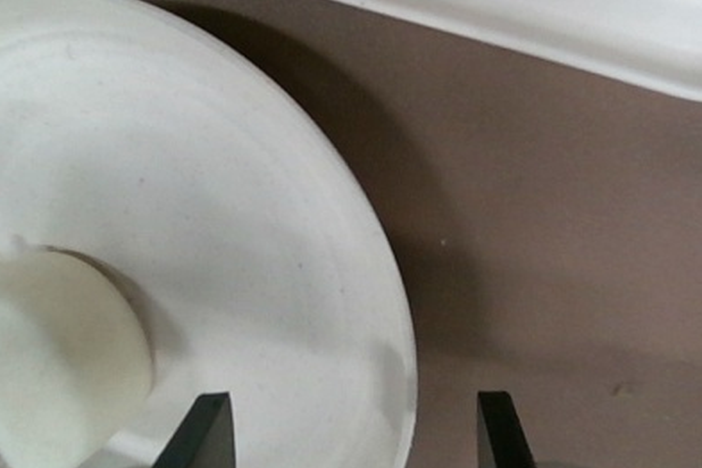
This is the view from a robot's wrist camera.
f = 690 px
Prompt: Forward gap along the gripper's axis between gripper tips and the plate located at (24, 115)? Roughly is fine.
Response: ~5 centimetres

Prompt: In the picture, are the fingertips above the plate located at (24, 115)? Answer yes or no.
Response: No

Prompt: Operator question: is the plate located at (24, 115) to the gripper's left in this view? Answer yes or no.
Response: Yes

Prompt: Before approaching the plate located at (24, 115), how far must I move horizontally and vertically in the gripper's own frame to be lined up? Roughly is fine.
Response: 10 centimetres to the left, then 7 centimetres up

